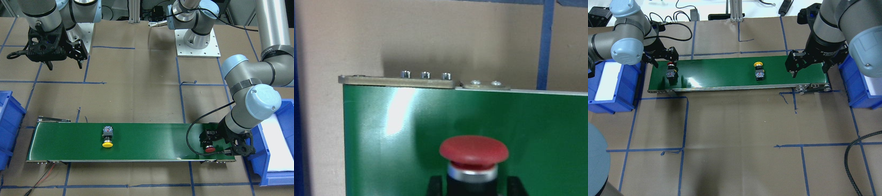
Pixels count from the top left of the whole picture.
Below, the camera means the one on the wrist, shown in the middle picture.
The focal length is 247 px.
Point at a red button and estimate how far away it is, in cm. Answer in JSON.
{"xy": [473, 157], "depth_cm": 13.8}
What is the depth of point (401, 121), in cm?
17.3
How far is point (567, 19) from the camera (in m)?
0.235
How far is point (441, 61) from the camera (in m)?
0.237
